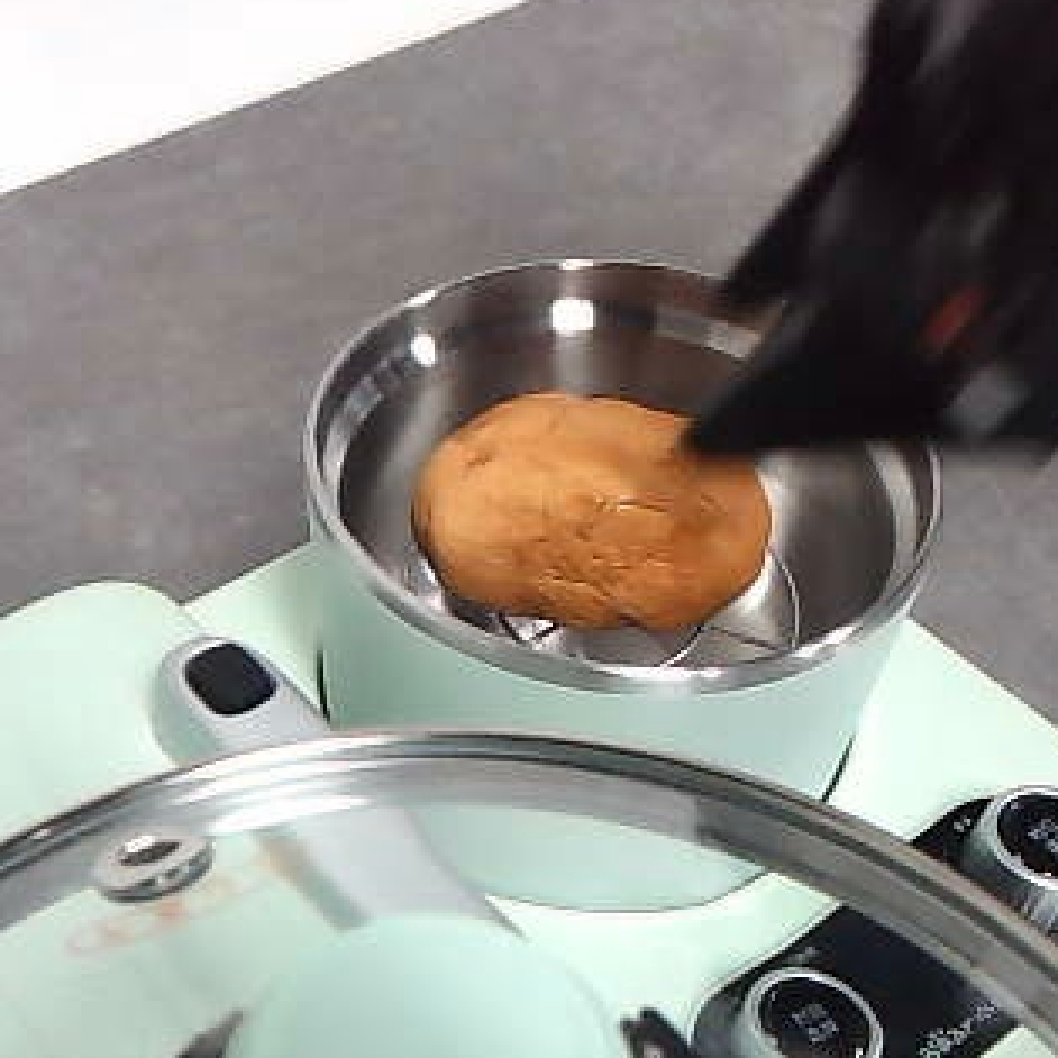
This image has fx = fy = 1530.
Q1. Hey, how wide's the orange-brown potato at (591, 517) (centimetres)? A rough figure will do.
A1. Around 9 centimetres

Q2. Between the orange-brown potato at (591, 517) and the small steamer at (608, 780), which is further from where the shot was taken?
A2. The orange-brown potato

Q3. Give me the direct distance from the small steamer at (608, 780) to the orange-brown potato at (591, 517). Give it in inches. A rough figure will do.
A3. Around 8 inches

